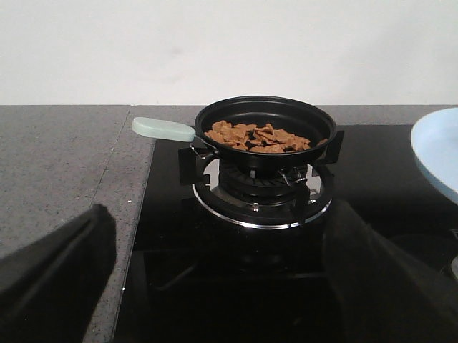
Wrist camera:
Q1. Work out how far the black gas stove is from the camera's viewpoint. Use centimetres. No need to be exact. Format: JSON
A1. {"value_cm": 33}

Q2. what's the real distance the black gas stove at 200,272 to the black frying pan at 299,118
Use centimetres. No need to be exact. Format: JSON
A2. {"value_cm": 24}

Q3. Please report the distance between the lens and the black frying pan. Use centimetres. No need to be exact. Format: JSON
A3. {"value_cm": 47}

